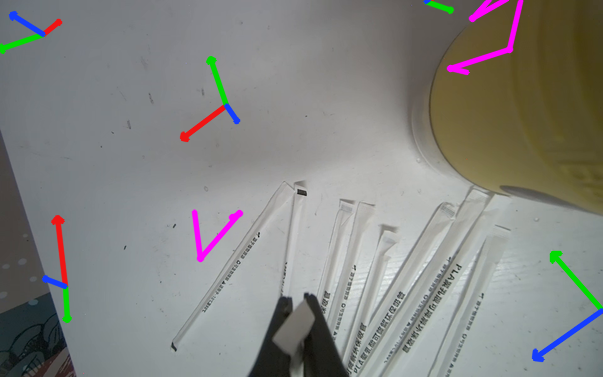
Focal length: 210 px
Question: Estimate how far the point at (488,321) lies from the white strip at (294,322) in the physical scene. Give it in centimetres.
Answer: 20.7cm

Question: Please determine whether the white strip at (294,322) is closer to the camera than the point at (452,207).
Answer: yes

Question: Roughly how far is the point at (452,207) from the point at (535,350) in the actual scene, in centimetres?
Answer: 13.0cm

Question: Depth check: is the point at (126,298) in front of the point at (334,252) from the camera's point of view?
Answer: no

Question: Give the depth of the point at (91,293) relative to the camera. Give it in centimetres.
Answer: 27.3cm

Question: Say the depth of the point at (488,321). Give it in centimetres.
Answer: 18.2cm

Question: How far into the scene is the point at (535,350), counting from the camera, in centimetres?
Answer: 17.6cm

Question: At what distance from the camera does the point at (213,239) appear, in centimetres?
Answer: 22.9cm

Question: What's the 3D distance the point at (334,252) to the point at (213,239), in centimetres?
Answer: 12.8cm

